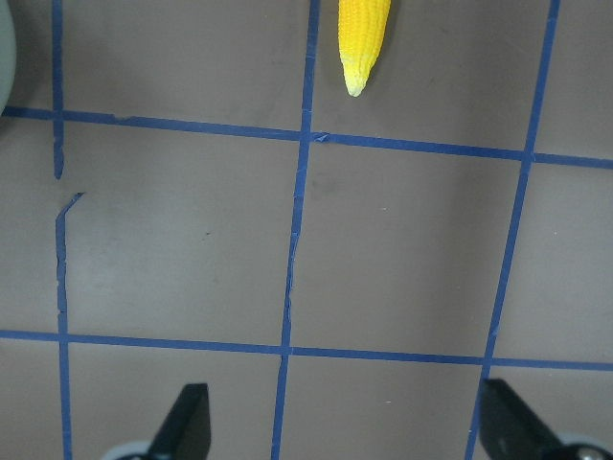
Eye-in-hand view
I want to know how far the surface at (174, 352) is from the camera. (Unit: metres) 0.499
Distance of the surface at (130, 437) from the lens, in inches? 20.4
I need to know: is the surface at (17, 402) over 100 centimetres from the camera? Nope
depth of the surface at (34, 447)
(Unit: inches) 20.3
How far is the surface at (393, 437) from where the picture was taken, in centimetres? 53.7
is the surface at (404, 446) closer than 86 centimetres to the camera Yep
